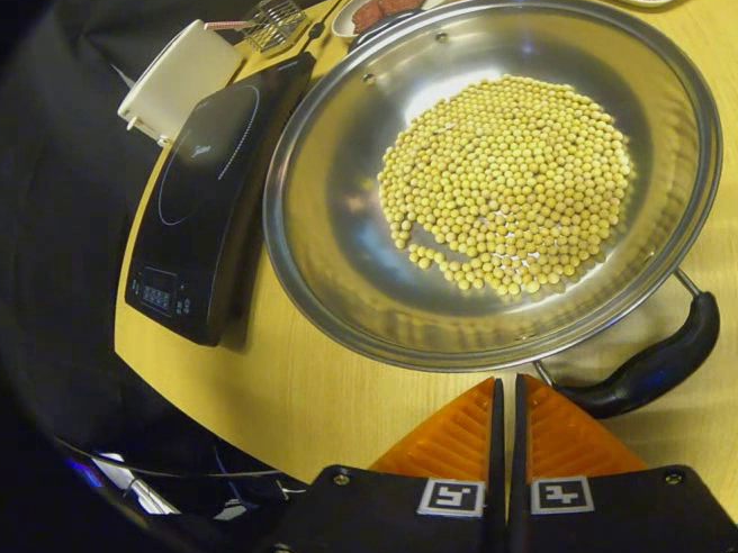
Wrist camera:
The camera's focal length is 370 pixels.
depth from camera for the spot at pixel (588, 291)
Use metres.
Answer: Approx. 0.155 m
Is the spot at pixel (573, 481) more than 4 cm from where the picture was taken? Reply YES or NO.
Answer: YES
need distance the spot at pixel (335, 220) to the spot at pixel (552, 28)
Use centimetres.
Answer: Approx. 21.4 cm
